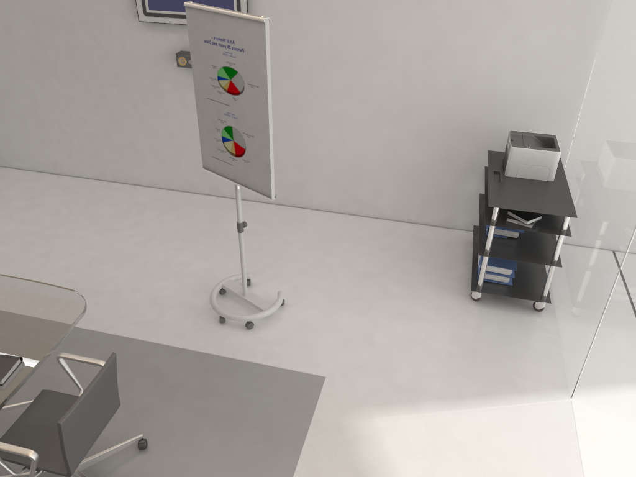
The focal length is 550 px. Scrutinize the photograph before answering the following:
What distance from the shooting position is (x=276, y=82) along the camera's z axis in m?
4.81

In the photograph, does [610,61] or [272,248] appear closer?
[610,61]

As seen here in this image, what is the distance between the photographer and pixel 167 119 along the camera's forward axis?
5279mm

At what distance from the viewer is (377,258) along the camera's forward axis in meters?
4.69

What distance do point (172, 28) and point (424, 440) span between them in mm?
3885

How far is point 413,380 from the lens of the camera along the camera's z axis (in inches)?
139

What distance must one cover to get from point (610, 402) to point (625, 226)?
0.91 metres

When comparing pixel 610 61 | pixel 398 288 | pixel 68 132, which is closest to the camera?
pixel 610 61

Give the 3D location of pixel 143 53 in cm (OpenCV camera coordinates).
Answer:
(-158, -168, 498)

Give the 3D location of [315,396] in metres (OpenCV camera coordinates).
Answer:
(-0.01, 0.98, 3.41)

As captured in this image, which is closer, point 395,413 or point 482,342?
point 395,413

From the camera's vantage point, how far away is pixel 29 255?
15.3ft

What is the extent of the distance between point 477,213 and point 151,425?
3.27 meters

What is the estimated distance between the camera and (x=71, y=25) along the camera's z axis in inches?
198

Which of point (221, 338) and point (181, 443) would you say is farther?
point (221, 338)

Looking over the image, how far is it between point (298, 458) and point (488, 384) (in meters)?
1.31

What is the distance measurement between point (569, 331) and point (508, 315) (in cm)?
49

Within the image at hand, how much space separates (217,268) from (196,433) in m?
1.63

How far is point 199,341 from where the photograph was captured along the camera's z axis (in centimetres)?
381

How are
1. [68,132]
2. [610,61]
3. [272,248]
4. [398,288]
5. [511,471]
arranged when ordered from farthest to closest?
[68,132]
[272,248]
[398,288]
[610,61]
[511,471]

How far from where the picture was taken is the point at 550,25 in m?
4.05

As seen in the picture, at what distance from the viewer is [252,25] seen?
291 centimetres

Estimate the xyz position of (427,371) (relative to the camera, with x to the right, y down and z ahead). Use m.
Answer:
(0.71, 0.87, 3.60)
